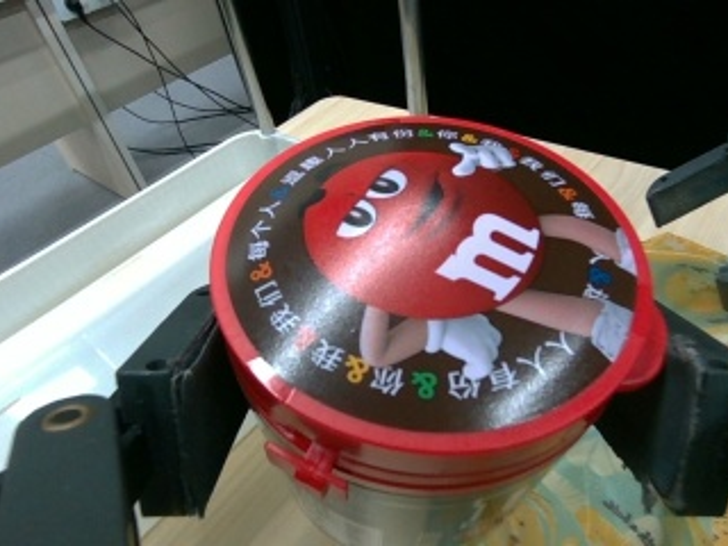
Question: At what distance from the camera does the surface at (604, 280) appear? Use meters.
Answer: 0.073 m

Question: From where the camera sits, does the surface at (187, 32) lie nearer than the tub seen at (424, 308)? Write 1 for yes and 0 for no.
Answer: 0

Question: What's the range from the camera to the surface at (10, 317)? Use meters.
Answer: 0.338 m

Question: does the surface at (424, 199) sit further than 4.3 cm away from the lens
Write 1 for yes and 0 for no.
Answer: 1

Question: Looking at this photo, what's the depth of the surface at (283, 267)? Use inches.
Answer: 2.9 in

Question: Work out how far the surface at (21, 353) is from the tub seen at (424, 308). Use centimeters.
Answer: 35.3 cm

